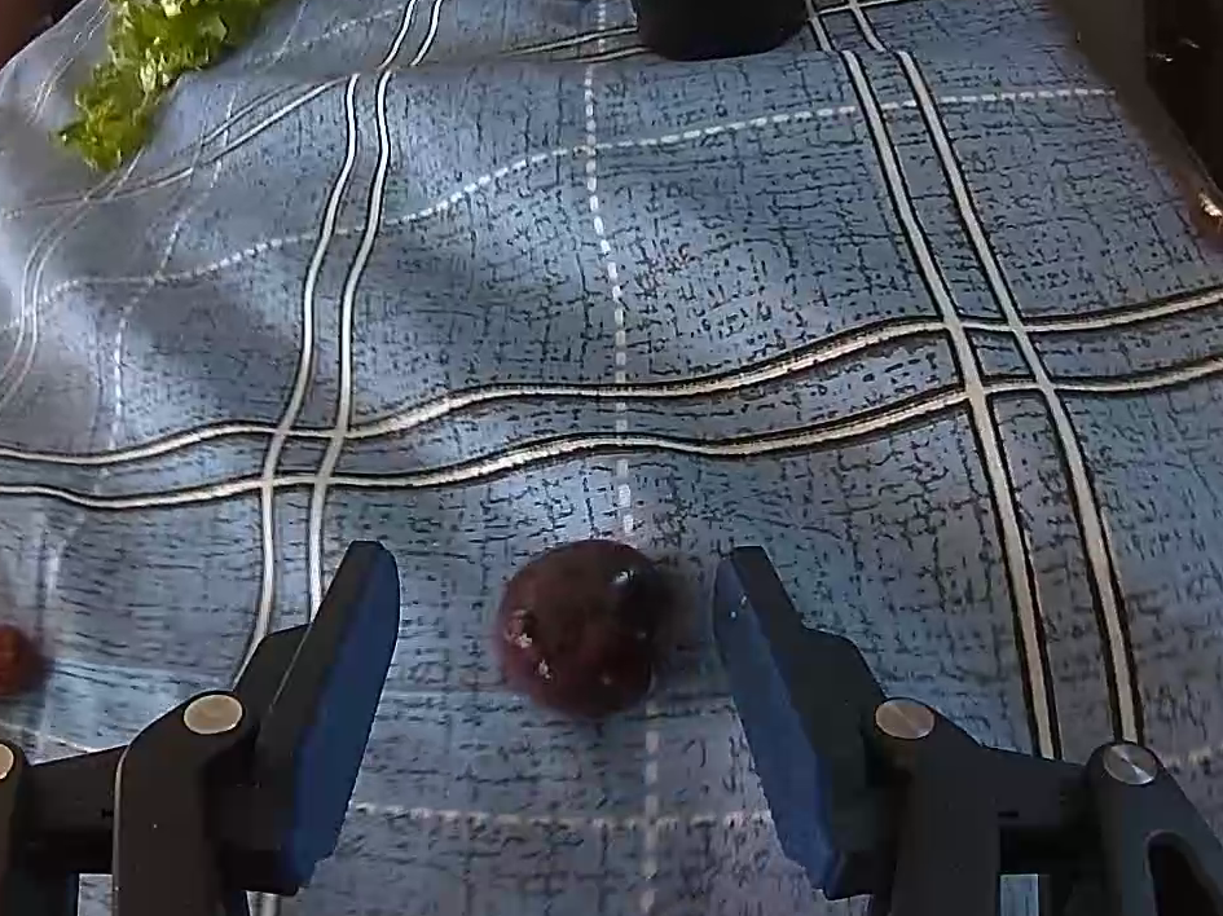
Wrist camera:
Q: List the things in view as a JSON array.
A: ["dark reddish-purple round object", "blue patterned tablecloth", "leafy greens", "black object", "small red object", "gripper jaws"]
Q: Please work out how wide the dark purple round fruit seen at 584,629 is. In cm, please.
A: 2.8
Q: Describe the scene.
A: A gripper with two open jaws is poised around a dark, shiny round object on a blue cloth with pale stripes. Some leafy greens lie farther back on the cloth, with a black object at the top and a small red item at the left edge.
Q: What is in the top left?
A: Green leafy vegetable
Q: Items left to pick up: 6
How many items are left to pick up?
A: There are 6 items left to pick up.
